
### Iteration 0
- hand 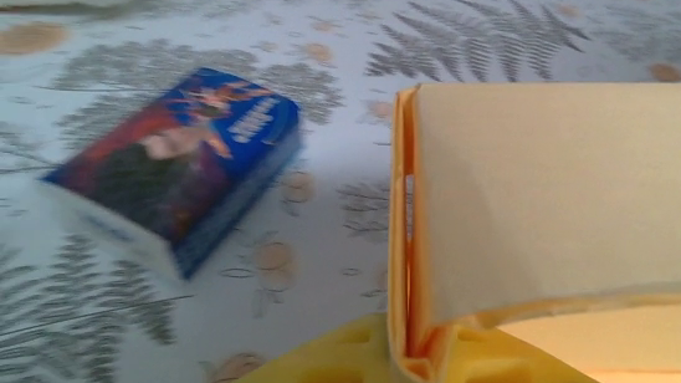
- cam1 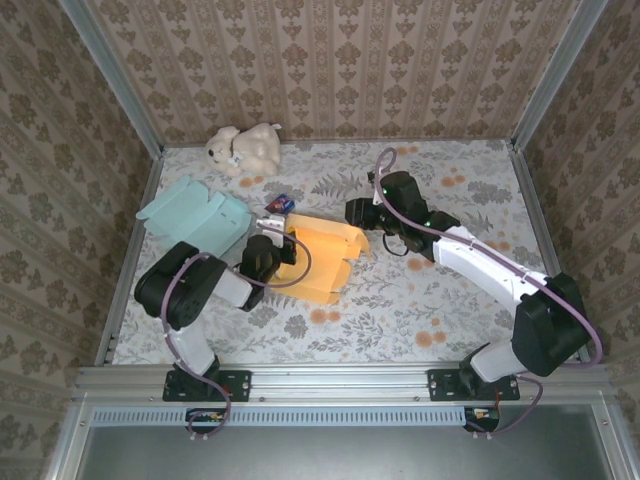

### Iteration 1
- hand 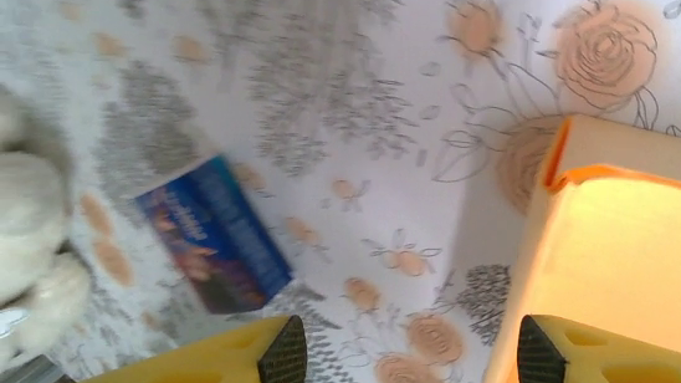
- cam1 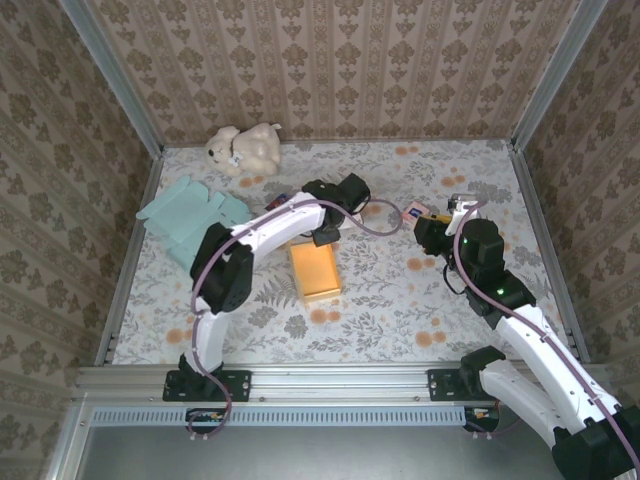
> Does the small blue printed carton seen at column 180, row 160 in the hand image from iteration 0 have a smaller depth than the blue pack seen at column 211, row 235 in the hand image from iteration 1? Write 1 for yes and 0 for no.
1
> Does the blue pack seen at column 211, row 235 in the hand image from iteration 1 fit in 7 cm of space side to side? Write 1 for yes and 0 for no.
1
